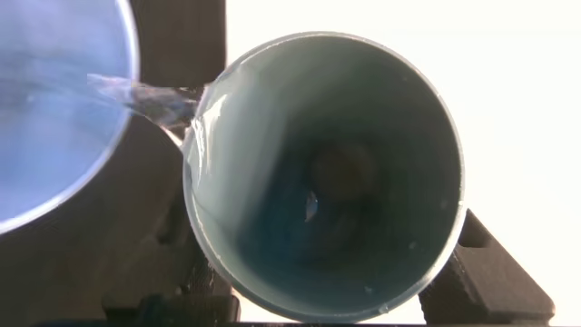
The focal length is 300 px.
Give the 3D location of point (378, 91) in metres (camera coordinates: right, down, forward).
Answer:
(0.027, -0.023, 0.089)

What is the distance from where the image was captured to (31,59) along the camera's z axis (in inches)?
5.77

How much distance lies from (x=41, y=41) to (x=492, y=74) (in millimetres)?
357

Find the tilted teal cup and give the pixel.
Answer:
(328, 173)

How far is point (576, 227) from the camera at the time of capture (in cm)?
28.6

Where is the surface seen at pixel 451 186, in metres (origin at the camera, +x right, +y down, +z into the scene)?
(0.041, 0.005, 0.074)

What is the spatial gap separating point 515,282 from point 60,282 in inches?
9.26

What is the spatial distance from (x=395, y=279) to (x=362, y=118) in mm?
55

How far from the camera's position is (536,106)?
0.941ft

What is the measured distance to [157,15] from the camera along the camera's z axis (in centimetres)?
21.8

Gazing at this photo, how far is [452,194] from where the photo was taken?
0.073m

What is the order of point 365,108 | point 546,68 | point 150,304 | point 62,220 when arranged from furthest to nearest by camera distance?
point 546,68
point 62,220
point 365,108
point 150,304

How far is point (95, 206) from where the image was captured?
189 millimetres

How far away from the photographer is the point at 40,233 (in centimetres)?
17.0

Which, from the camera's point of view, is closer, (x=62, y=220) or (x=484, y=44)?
(x=62, y=220)

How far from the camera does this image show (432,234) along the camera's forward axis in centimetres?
7.7

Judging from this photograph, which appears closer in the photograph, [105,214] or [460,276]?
[460,276]

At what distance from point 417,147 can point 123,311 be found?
0.087m
